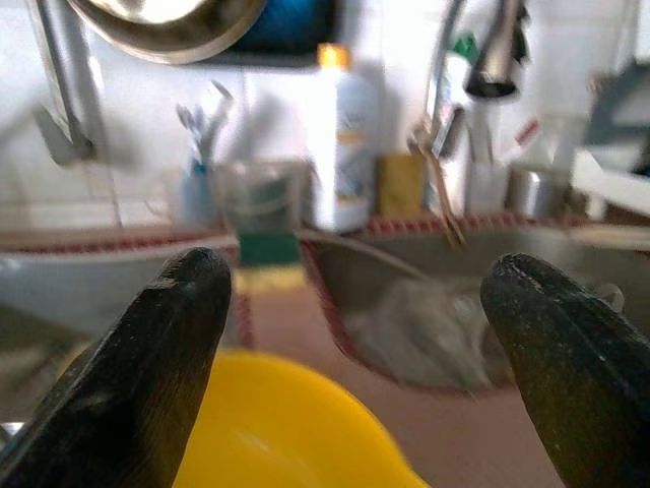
Q: the depth at point x=605, y=198 in millimeters?
A: 544 millimetres
Q: Can you tell me whether the yellow bowl at pixel x=295, y=427 or point x=192, y=200 is closer to the camera?
A: the yellow bowl at pixel x=295, y=427
Q: Compared to point x=277, y=333, how much farther from the lens is point x=390, y=46 in millimeters?
A: 232 millimetres
